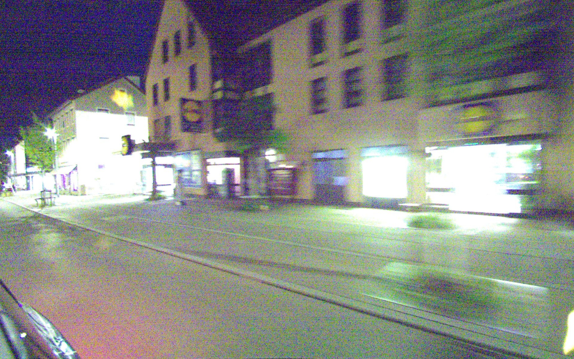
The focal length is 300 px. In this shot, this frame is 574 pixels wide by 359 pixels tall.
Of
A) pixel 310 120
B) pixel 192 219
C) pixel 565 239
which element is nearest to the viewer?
pixel 565 239

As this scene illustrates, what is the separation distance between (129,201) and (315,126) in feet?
42.6

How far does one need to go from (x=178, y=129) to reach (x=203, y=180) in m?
4.61

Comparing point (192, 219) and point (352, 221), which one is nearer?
point (352, 221)

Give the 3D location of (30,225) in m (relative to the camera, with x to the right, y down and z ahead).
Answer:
(-9.32, 1.68, 11.04)

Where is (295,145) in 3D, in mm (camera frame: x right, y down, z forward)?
(679, -1625, 15241)

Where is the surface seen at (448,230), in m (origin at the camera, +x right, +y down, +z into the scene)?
(3.83, 1.17, 6.87)

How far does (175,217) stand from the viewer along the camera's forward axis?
10999 mm

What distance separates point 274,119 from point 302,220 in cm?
842

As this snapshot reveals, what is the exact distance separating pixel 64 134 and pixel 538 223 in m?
40.5

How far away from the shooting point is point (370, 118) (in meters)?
12.3

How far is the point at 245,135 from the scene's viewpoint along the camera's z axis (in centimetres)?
1235

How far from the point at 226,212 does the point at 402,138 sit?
7384mm

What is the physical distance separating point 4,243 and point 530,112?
47.7 ft

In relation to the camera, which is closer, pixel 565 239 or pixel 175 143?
pixel 565 239

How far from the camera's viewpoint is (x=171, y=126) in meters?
22.0

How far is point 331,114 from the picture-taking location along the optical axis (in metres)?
13.6

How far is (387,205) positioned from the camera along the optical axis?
12.0 meters

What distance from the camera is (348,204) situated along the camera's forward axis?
1322cm

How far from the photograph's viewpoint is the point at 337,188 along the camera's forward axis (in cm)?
1361

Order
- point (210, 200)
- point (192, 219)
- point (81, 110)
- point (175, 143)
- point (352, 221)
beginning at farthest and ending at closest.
point (81, 110)
point (175, 143)
point (210, 200)
point (192, 219)
point (352, 221)

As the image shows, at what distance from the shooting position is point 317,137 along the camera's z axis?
1428 centimetres

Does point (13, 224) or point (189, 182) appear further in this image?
point (189, 182)
